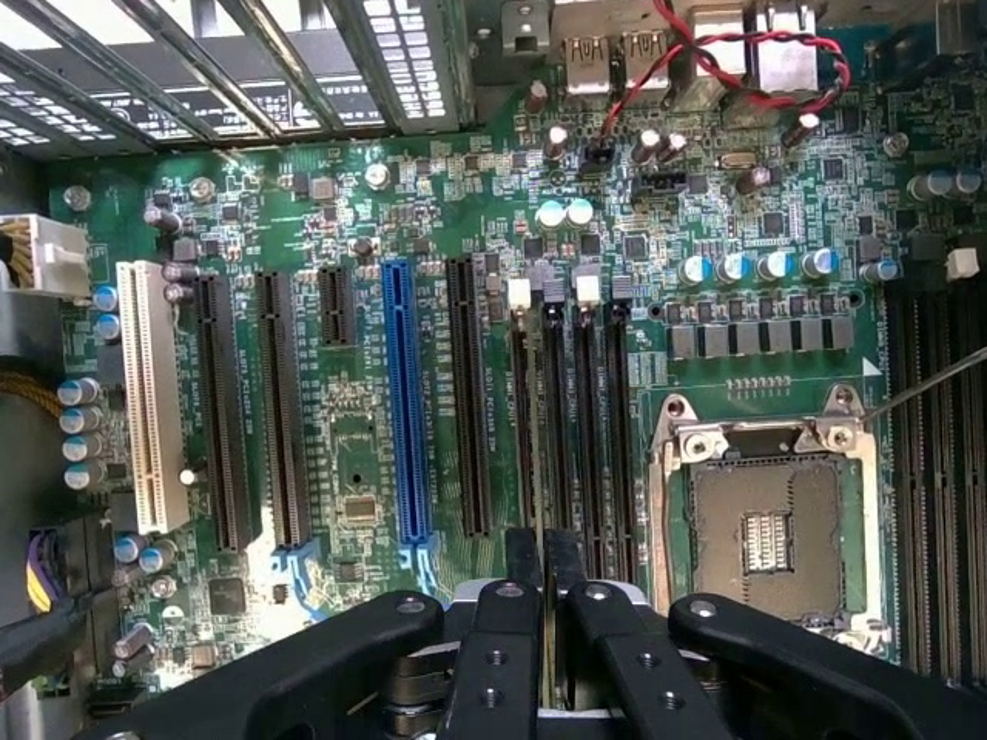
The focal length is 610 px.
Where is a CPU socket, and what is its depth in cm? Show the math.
Location: (767, 526)
Edge pixels: (651, 529), (879, 517)
Span in pixels = sqrt((879 - 651)^2 + (529 - 517)^2) = 228 px
Real span: about 7.7 cm
Depth = focal length * real span / span in pixels = 610 * 7.7 / 228 = 20.6 cm
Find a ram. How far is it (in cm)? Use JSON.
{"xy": [537, 483], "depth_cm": 20.2}
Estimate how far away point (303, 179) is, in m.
0.201
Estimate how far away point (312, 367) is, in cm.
20.4
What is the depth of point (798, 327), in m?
0.197
